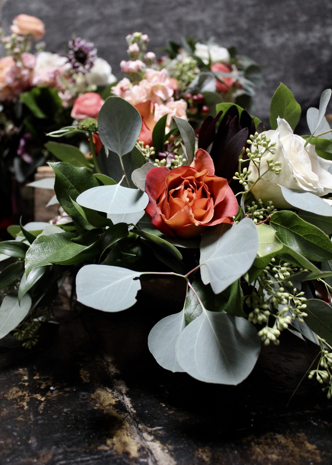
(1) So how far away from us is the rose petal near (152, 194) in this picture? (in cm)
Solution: 31.4
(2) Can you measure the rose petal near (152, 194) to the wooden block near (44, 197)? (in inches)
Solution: 10.9
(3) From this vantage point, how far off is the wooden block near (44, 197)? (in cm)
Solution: 54.9
